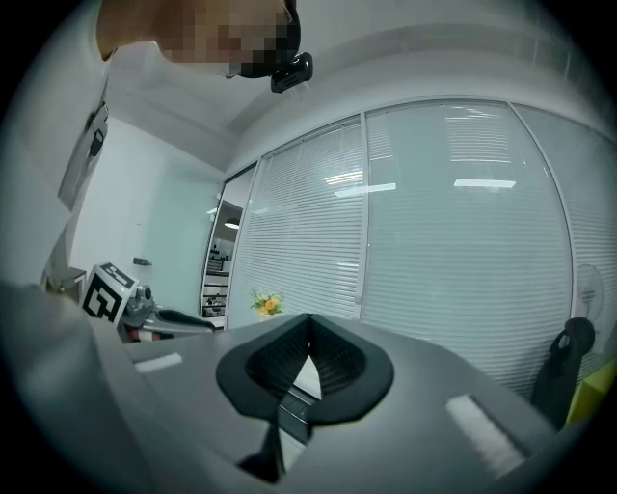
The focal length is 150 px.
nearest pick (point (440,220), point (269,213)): Point (440,220).
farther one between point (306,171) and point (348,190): Point (306,171).
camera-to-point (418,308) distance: 44.8 centimetres.
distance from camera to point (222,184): 192.4 centimetres.
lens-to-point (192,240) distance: 163.5 centimetres.
